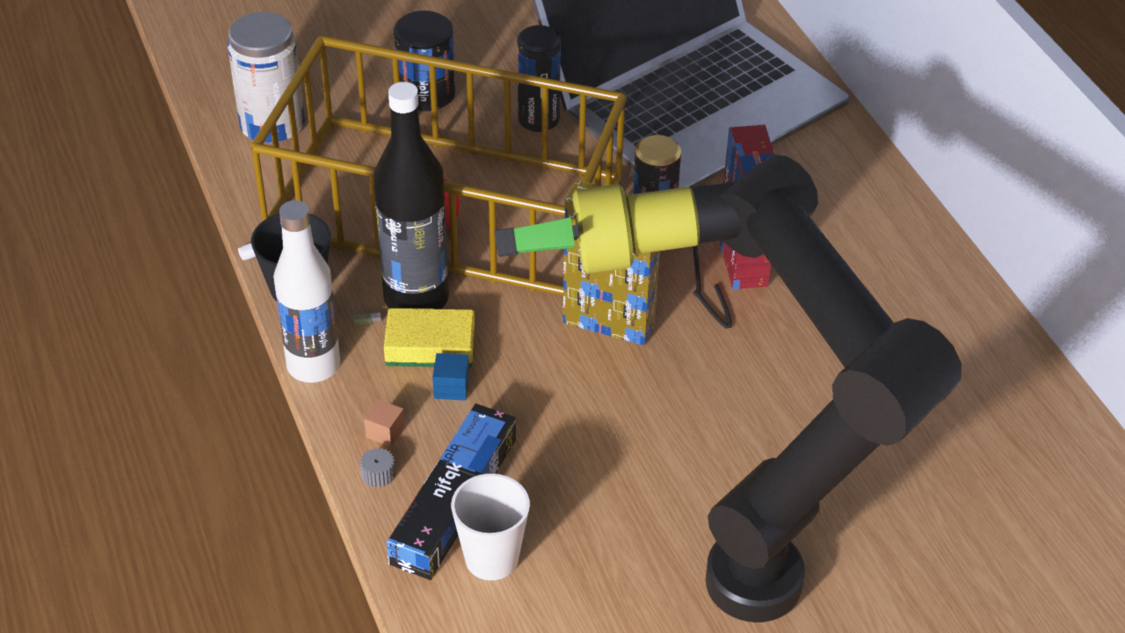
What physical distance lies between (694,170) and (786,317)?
0.847 feet

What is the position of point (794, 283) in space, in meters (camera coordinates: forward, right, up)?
(1.677, 0.212, 0.030)

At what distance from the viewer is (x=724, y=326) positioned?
209.3cm

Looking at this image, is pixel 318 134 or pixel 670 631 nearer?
pixel 670 631

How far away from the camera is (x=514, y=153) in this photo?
89.84 inches

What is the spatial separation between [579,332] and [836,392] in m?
0.61

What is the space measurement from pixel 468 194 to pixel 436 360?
19.2 centimetres

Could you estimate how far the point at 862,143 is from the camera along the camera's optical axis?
2323 mm

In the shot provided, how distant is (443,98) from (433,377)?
0.50m

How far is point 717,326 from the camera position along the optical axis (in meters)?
2.10

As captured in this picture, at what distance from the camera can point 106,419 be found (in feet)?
10.12

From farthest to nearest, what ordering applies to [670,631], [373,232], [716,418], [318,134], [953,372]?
[318,134]
[373,232]
[716,418]
[670,631]
[953,372]

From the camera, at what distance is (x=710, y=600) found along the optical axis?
1835 mm

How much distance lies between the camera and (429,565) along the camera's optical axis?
1829mm

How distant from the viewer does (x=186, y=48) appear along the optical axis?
2.44m

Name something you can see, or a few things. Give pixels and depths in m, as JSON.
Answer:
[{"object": "box", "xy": [433, 500], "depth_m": 1.868}, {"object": "gear", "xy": [377, 468], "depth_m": 1.919}]

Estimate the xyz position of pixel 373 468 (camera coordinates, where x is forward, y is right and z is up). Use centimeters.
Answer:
(191.8, -19.7, -15.8)

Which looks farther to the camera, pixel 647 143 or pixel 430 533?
pixel 647 143
